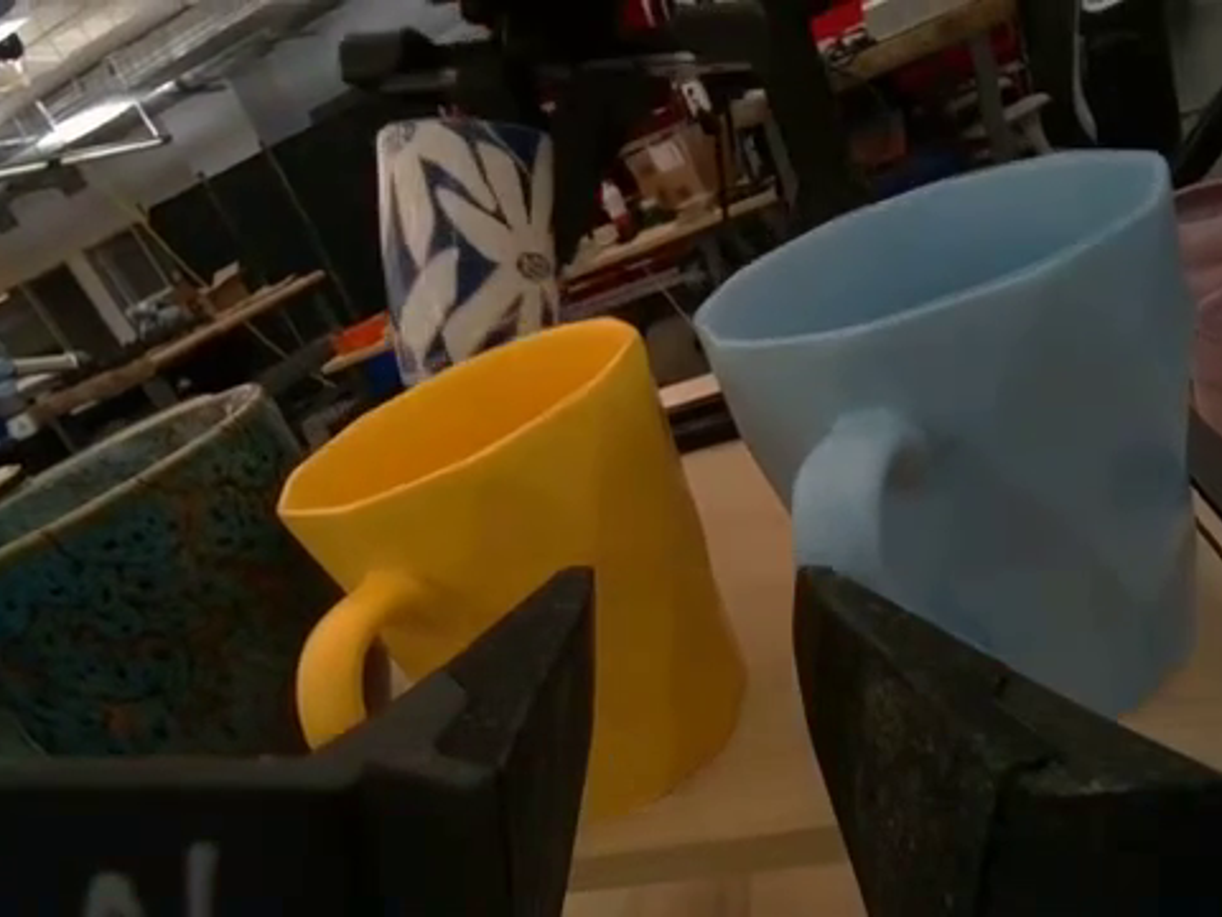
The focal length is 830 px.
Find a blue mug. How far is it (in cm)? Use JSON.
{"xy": [467, 169], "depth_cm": 30.3}
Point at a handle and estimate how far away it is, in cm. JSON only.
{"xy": [342, 676], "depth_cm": 14.9}
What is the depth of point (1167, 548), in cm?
15.9
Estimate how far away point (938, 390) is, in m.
0.13
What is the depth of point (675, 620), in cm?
19.1
